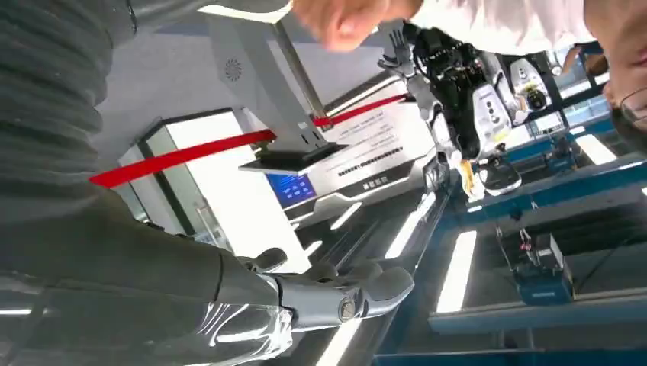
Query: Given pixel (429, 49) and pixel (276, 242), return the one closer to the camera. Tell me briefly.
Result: Closer: pixel (429, 49)
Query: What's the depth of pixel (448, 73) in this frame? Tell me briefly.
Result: 6.2 feet or so.
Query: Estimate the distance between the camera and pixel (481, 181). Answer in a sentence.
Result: It's about 6.8 feet away.
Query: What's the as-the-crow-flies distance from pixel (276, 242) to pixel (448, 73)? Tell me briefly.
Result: 8.7 feet
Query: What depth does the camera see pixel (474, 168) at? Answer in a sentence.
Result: It's 6.8 feet away.
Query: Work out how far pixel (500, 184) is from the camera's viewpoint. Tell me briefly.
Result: Roughly 6.6 feet from the viewpoint.
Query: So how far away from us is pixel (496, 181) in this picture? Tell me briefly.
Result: Maybe 6.7 feet.
